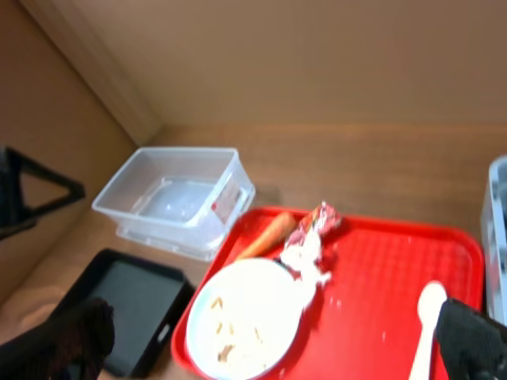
### Which way should the end effector shift to line up with the white spoon at (433,295), left or right?
Right

### Please say distance from gripper finger tip until the red serving tray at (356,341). Spell it out.
Sixteen inches

### what's the forward distance to the white spoon at (433,295) from the fingertips along the tool axis
Spell it out.
Eleven inches

